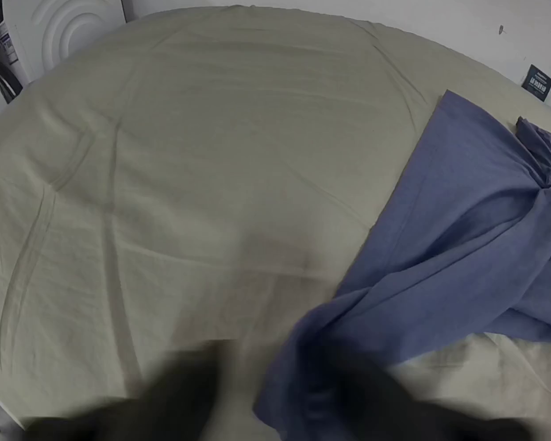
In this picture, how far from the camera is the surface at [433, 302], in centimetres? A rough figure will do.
15 centimetres
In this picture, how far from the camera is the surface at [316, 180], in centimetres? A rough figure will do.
19 centimetres
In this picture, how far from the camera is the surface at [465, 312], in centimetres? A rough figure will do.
14 centimetres
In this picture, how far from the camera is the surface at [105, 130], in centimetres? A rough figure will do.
23 centimetres
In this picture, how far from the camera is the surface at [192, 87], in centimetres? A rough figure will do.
27 centimetres
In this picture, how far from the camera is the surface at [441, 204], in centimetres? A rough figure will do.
19 centimetres
